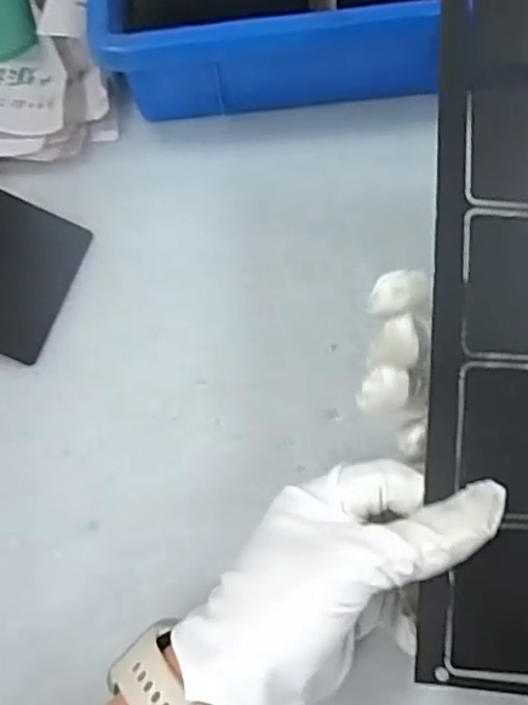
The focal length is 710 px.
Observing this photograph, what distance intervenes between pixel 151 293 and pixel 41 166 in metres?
0.10

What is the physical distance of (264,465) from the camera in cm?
34.4

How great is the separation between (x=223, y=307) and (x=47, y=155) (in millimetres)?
132

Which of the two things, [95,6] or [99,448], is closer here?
[99,448]

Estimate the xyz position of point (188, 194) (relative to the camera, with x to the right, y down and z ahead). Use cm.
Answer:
(-4.1, -8.5, 41.3)

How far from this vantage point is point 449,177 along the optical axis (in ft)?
0.92

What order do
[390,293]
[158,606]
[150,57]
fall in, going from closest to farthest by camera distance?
[390,293], [158,606], [150,57]

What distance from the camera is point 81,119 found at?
1.402 ft

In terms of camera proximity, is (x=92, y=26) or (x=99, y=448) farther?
(x=92, y=26)

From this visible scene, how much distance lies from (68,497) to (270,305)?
14.2 cm

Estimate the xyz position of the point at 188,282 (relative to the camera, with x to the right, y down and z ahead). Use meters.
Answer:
(-0.040, -0.036, 0.391)

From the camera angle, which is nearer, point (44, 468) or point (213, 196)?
point (44, 468)

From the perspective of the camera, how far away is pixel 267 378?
0.37m

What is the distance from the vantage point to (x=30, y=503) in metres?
0.34

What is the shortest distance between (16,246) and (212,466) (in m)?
0.16

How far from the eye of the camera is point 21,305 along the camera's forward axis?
0.38 meters

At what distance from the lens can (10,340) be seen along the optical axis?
374mm

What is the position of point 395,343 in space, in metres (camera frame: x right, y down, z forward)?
(0.049, -0.003, 0.266)

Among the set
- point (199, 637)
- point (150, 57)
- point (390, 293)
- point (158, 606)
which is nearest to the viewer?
point (199, 637)

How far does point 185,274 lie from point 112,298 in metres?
0.04

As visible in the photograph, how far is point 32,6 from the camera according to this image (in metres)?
0.44

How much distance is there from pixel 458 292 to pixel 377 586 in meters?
0.11

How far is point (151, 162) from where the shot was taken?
0.42 meters
